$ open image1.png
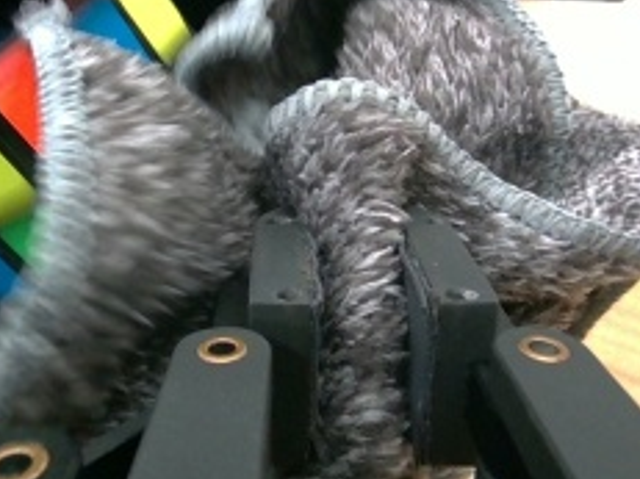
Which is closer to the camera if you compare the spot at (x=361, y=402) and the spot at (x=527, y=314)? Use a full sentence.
Between the spot at (x=527, y=314) and the spot at (x=361, y=402), the nearer to the camera turns out to be the spot at (x=361, y=402).
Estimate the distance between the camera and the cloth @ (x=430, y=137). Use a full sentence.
The cloth @ (x=430, y=137) has a depth from the camera of 98 mm.
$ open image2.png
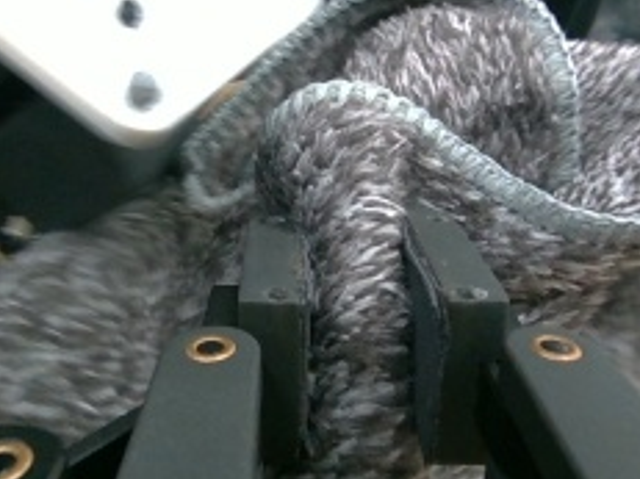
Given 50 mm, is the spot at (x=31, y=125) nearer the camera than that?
Nope
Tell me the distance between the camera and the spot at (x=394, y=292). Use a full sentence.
The spot at (x=394, y=292) is at a depth of 87 mm.
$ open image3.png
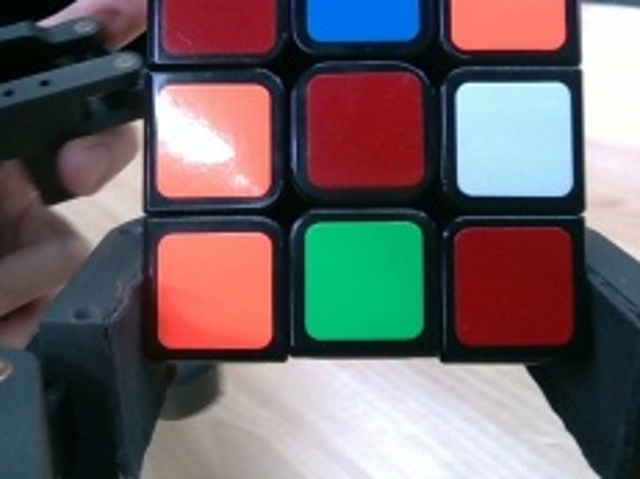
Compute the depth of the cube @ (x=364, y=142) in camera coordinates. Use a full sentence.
Judging by eye, the cube @ (x=364, y=142) is 80 mm from the camera.
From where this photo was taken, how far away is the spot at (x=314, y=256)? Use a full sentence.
The distance from the camera to the spot at (x=314, y=256) is 79 mm.
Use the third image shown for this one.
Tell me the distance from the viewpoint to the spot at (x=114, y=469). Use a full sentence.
The spot at (x=114, y=469) has a depth from the camera of 71 mm.
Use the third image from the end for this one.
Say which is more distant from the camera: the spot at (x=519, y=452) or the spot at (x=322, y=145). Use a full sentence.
Looking at the spot at (x=519, y=452) and the spot at (x=322, y=145), the one further back is the spot at (x=322, y=145).
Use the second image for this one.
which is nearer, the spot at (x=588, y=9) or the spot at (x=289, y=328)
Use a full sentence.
Comparing the spot at (x=588, y=9) with the spot at (x=289, y=328), the nearer to the camera is the spot at (x=289, y=328).
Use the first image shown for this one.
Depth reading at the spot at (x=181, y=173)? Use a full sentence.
The z-distance from the camera to the spot at (x=181, y=173) is 96 mm.
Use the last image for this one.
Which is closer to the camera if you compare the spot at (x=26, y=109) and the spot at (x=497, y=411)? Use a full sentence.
For the spot at (x=26, y=109) versus the spot at (x=497, y=411), closer to the camera is the spot at (x=26, y=109).
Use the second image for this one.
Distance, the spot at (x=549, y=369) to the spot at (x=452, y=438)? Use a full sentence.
Between the spot at (x=549, y=369) and the spot at (x=452, y=438), the distance is 17 mm.
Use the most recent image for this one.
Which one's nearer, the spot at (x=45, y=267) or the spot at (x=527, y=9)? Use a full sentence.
Of the spot at (x=45, y=267) and the spot at (x=527, y=9), nearest the camera position is the spot at (x=527, y=9).
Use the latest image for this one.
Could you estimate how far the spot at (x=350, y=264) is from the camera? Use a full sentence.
The camera sees the spot at (x=350, y=264) at a depth of 79 mm.
